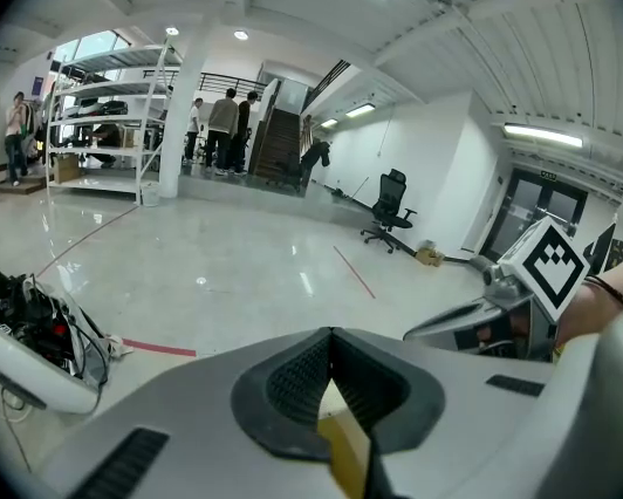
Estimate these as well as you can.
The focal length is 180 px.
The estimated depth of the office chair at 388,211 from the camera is 2.52 metres.
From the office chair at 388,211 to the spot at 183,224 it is 2.64 metres.
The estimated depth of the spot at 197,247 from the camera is 1.27 metres.
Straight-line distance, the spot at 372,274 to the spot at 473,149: 2.62 metres.
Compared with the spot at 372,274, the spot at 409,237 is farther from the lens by 0.96 metres.
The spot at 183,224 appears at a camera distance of 1.52 metres.
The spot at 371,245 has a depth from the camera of 2.43 metres.
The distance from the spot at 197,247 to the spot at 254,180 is 2.16 metres.
